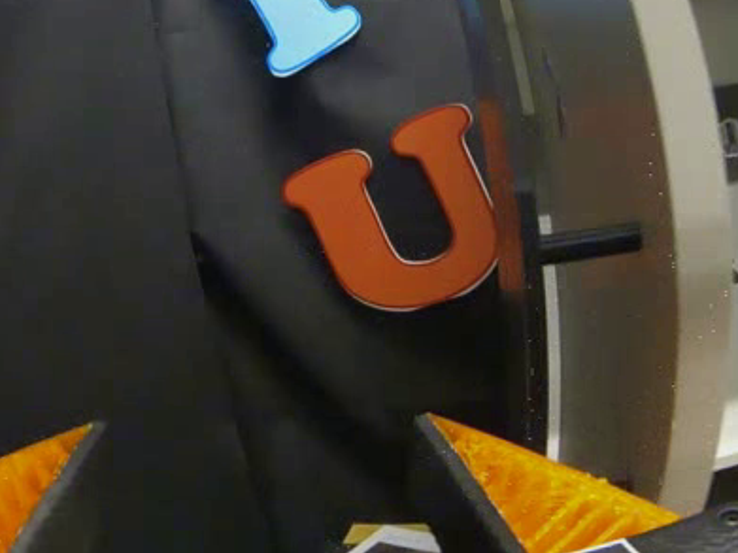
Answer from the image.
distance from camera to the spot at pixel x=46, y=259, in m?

It's roughly 0.70m from the lens.

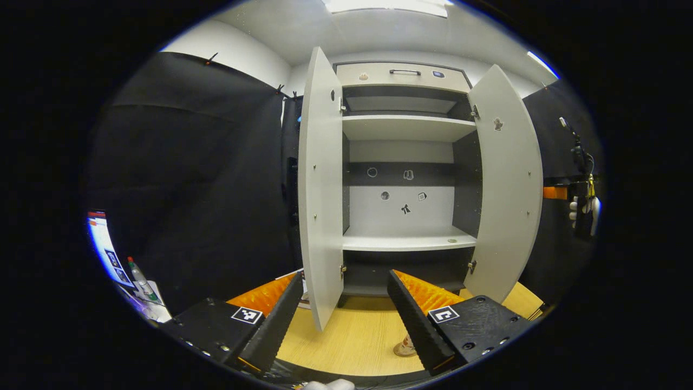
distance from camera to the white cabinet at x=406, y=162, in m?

It's roughly 0.70m from the lens.

